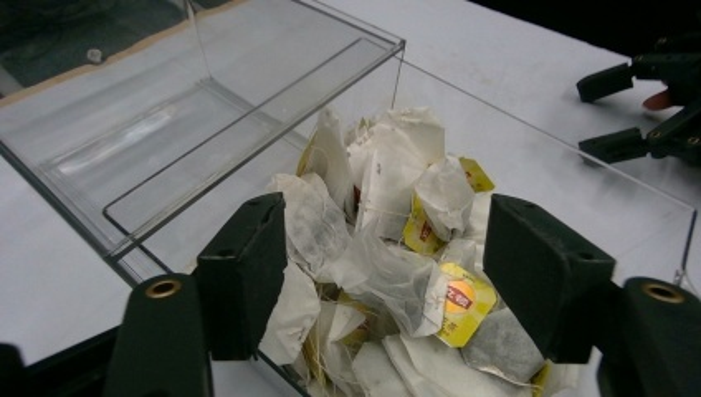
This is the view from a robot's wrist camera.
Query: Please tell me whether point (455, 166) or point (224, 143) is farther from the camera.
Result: Point (455, 166)
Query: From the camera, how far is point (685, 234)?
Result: 13 centimetres
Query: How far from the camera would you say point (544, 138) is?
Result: 16 centimetres
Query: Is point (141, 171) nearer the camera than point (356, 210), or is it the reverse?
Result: Point (356, 210)
